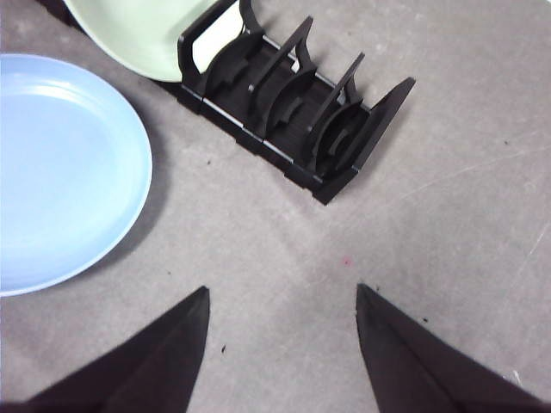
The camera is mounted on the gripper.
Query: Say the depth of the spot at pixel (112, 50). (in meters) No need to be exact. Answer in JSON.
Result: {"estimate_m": 0.30}
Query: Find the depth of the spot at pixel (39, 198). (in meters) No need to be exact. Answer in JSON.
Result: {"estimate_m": 0.31}
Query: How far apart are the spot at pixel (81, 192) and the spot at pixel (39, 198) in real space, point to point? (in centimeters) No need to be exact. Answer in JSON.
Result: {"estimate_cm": 3}
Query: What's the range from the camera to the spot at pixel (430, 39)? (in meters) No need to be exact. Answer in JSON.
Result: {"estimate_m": 0.49}
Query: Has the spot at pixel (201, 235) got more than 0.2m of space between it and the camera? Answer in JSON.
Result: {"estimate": true}
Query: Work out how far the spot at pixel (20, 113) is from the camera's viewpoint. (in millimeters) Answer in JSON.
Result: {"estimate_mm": 325}
